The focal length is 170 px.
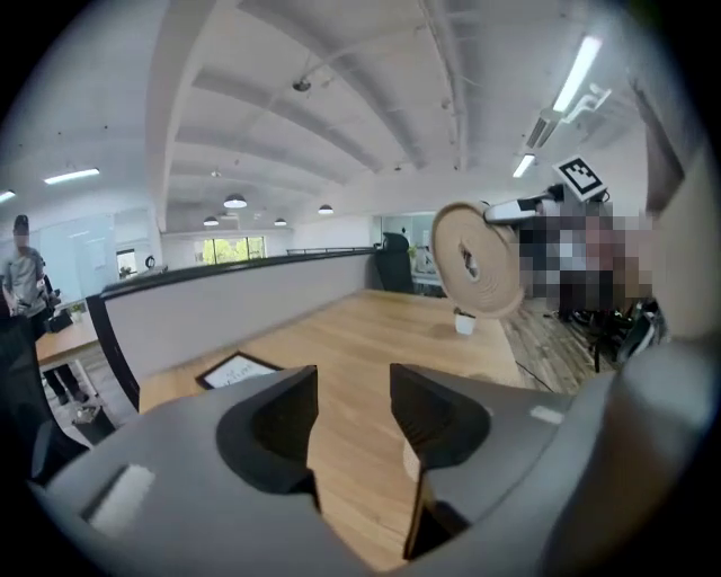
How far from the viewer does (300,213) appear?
262.54 inches

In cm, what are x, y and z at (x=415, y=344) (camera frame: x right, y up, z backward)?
(18.4, -18.3, -50.2)

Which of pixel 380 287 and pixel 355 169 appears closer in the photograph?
pixel 380 287

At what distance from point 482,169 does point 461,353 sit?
6.192 meters

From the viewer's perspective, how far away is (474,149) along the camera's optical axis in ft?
10.246

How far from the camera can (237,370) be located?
364mm

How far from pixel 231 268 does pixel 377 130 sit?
15.044ft

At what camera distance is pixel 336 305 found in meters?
0.876

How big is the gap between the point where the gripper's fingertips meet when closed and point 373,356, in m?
0.377

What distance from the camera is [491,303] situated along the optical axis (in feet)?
0.855

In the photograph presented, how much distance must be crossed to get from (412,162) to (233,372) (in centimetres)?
572.8

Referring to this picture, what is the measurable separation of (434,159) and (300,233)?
5.643 m

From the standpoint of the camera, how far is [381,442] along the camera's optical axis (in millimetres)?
219

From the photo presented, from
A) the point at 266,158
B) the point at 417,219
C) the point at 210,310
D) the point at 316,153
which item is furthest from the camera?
the point at 417,219

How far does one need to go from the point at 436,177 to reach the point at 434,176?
3.24 inches

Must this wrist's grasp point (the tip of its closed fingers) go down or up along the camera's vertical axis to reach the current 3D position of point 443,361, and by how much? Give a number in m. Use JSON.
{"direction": "down", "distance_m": 0.150}

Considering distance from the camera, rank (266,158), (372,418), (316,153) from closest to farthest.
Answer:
(372,418) < (266,158) < (316,153)

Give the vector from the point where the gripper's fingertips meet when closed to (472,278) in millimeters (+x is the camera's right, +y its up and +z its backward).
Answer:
(211, 67, -174)

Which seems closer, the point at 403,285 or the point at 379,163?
the point at 403,285

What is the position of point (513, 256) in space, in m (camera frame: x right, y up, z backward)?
(0.239, 0.045, -0.203)

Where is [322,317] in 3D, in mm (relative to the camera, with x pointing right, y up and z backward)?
(-147, -137, -730)

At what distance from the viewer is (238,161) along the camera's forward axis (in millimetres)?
3190

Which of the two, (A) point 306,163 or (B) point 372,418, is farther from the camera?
(A) point 306,163

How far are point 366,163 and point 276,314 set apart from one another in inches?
226.86

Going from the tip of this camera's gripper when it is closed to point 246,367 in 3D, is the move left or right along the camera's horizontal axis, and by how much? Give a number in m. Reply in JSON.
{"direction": "left", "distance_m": 0.299}

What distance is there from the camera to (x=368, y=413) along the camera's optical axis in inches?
11.03

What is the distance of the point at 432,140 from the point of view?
325.2cm
